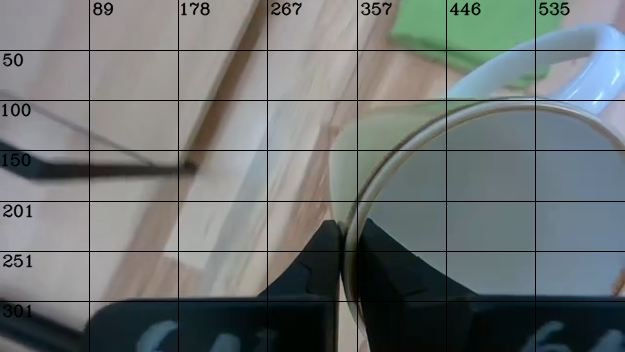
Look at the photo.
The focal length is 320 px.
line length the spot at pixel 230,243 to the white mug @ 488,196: 10.1 inches
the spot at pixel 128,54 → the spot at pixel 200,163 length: 4.5 inches
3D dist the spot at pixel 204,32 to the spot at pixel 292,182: 6.2 inches
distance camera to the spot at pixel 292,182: 12.6 inches
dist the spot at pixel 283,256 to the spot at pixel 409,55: 9.5 inches
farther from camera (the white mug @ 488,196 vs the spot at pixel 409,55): The spot at pixel 409,55
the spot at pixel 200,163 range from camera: 12.6 inches
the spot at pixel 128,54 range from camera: 10.7 inches
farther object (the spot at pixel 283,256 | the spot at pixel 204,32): The spot at pixel 283,256
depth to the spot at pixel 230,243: 12.6 inches
